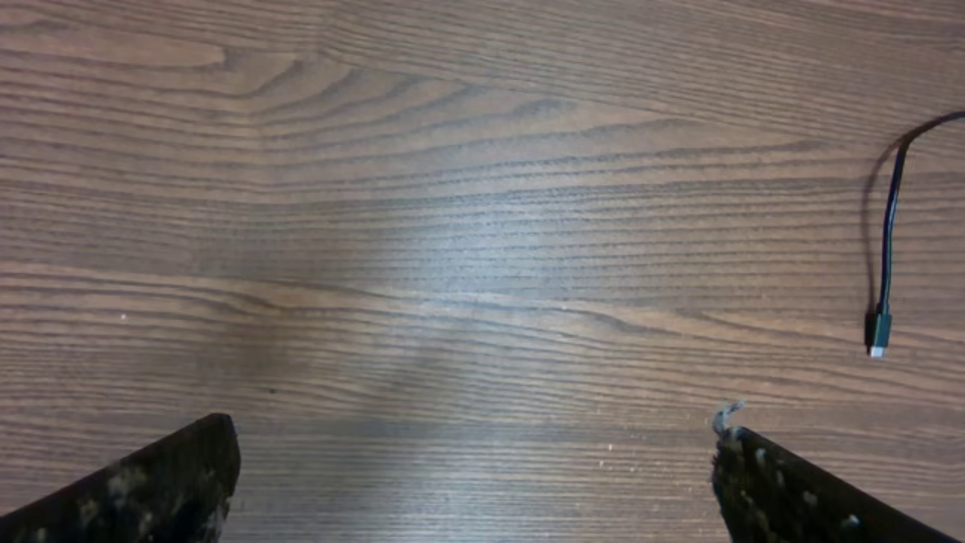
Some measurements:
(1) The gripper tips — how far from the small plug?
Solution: 35 centimetres
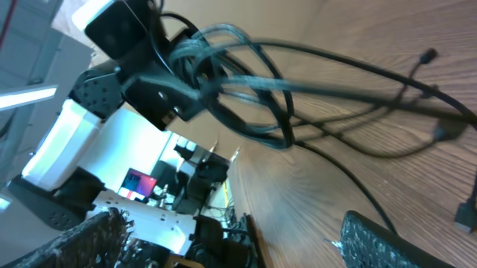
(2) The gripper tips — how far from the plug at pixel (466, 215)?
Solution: 28 centimetres
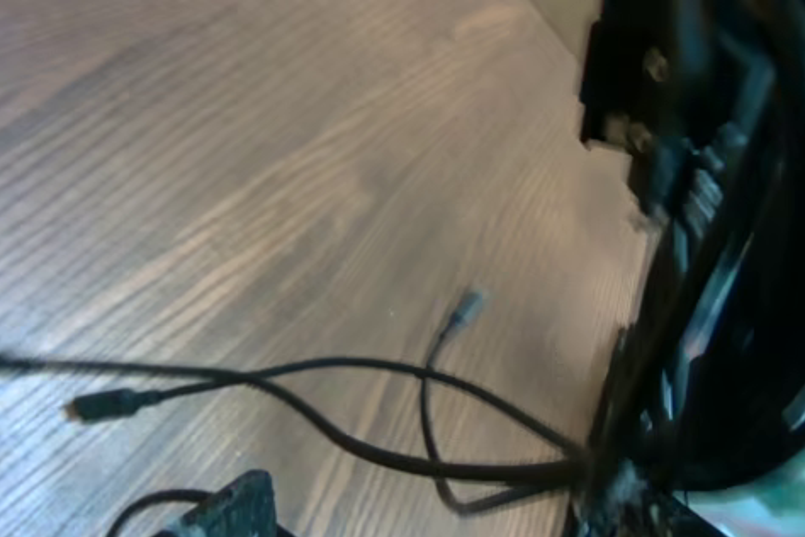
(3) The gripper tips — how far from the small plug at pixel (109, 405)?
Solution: 27 centimetres
